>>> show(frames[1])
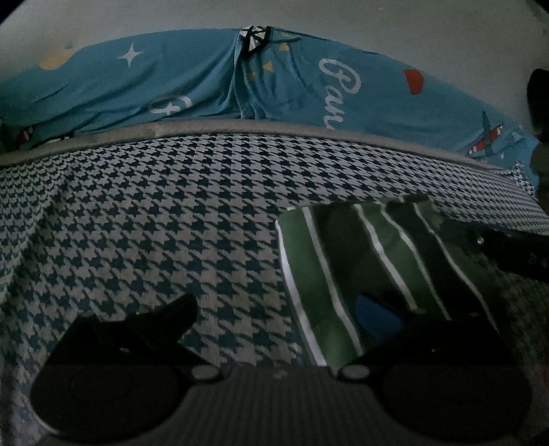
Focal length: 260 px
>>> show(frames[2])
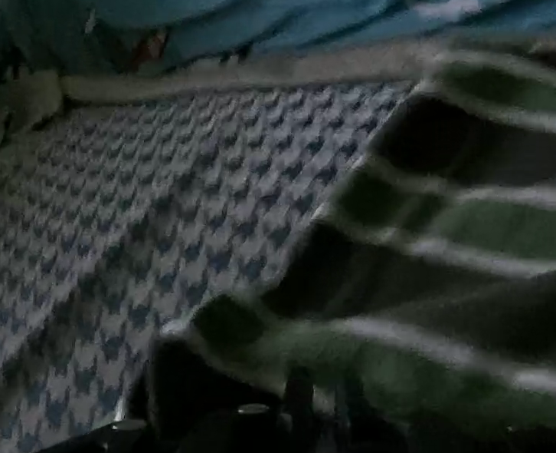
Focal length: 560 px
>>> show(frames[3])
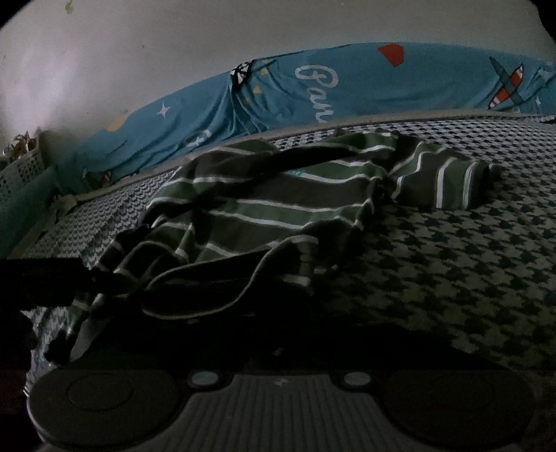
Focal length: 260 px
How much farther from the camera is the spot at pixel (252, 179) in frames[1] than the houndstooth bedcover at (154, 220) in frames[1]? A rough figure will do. Something like 0.08 metres.
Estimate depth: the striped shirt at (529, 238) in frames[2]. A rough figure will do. The depth is 0.18 metres.
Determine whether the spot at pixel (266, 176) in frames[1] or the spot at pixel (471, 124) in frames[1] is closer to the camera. The spot at pixel (266, 176) in frames[1] is the nearer one.
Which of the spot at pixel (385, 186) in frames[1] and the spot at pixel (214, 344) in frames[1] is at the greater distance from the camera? Looks like the spot at pixel (385, 186) in frames[1].
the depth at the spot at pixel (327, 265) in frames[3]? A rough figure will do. About 0.18 metres from the camera.
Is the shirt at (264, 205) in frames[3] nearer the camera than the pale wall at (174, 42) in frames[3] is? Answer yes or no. Yes
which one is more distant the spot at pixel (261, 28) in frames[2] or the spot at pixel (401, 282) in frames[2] Farther: the spot at pixel (261, 28) in frames[2]
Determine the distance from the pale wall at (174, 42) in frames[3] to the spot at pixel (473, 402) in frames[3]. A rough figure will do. I'd say 0.76 metres.
